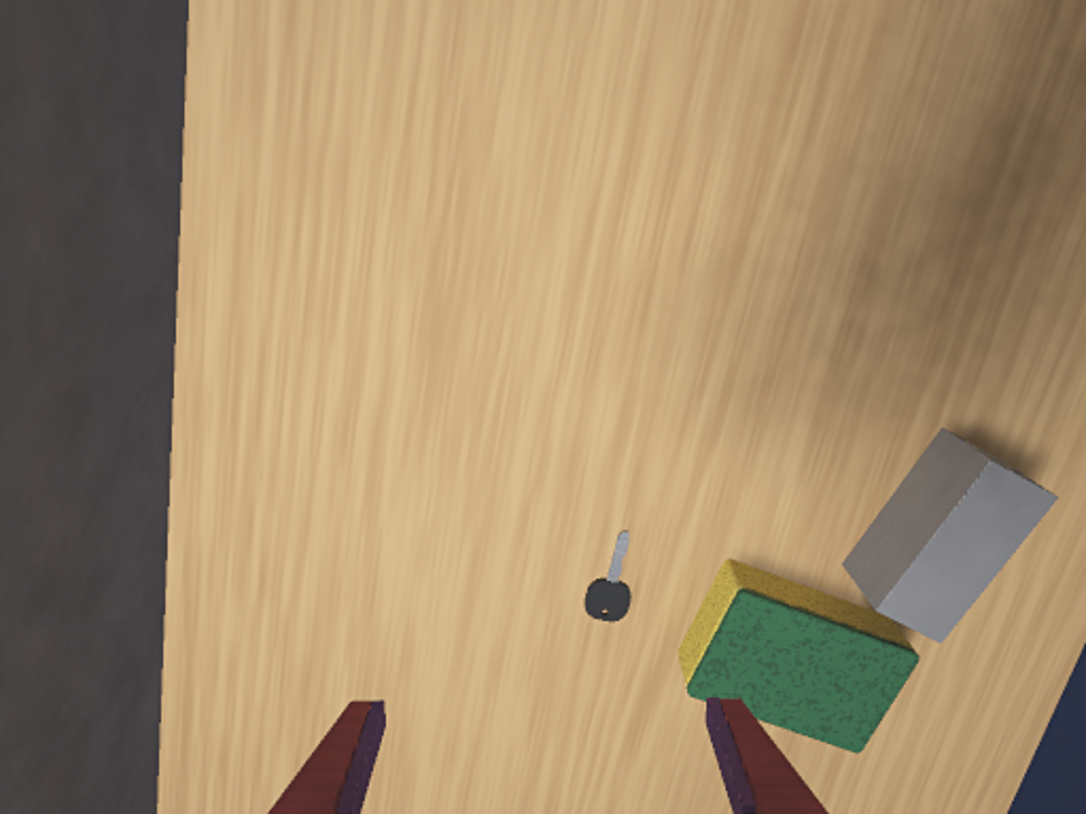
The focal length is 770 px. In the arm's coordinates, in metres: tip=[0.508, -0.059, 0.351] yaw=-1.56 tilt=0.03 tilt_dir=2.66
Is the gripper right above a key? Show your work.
Key: pixel (609, 588)
Spot straight below the gripper: (549, 348)
Error right in the image ≈ 0.034 m
Error up in the image ≈ -0.137 m
Image right, in the arm's axes = (cos(yaw), sin(yaw)) = (cos(-1.56), sin(-1.56)) = (0.011, -1.000)
Image up, in the arm's axes = (-sin(yaw), cos(yaw)) = (1.000, 0.011)
Move = error right × image right + error up × image up = 0.034 × (0.011, -1.000) + (-0.137) × (1.000, 0.011) = (-0.137, -0.036) m
New position = tip + move = (0.508, -0.059) + (-0.137, -0.036) = (0.371, -0.095) m
Length of the move = √((-0.137)² + (-0.036)²) = 0.142 m
Lined up (within 0.02 m)? 0.142 ≥ 0.02, so no
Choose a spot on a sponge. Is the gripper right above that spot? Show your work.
Sponge: pixel (796, 656)
Spot straight below the gripper: (549, 348)
Error right in the image ≈ 0.129 m
Error up in the image ≈ -0.157 m
Image right, in the arm's axes = (cos(yaw), sin(yaw)) = (cos(-1.56), sin(-1.56)) = (0.011, -1.000)
Image up, in the arm's axes = (-sin(yaw), cos(yaw)) = (1.000, 0.011)
Move = error right × image right + error up × image up = 0.129 × (0.011, -1.000) + (-0.157) × (1.000, 0.011) = (-0.156, -0.131) m
New position = tip + move = (0.508, -0.059) + (-0.156, -0.131) = (0.352, -0.190) m
Length of the move = √((-0.156)² + (-0.131)²) = 0.204 m
Lined up (within 0.02 m)? 0.204 ≥ 0.02, so no
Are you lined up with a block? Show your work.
Block: pixel (944, 535)
Spot straight below the gripper: (549, 348)
Error right in the image ≈ 0.191 m
Error up in the image ≈ -0.083 m
Image right, in the arm's axes = (cos(yaw), sin(yaw)) = (cos(-1.56), sin(-1.56)) = (0.011, -1.000)
Image up, in the arm's axes = (-sin(yaw), cos(yaw)) = (1.000, 0.011)
Move = error right × image right + error up × image up = 0.191 × (0.011, -1.000) + (-0.083) × (1.000, 0.011) = (-0.081, -0.192) m
New position = tip + move = (0.508, -0.059) + (-0.081, -0.192) = (0.427, -0.251) m
Length of the move = √((-0.081)² + (-0.192)²) = 0.208 m
Lined up (within 0.02 m)? 0.208 ≥ 0.02, so no
